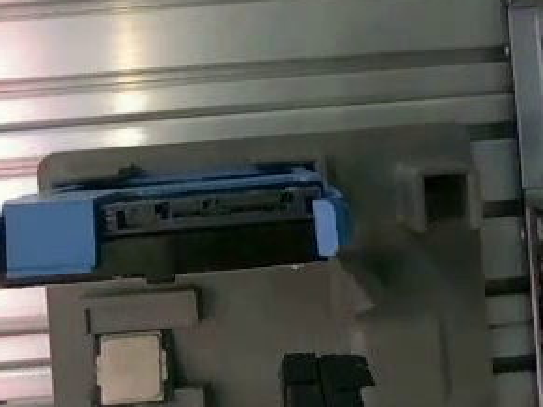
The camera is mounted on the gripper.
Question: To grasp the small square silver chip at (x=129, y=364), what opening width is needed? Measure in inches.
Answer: I'd estimate 1.4 in.

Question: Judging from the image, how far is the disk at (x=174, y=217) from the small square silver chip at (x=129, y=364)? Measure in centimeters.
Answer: About 16.6 cm, straight-line.

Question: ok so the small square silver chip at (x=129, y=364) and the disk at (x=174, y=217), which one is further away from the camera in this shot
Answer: The small square silver chip is farther.

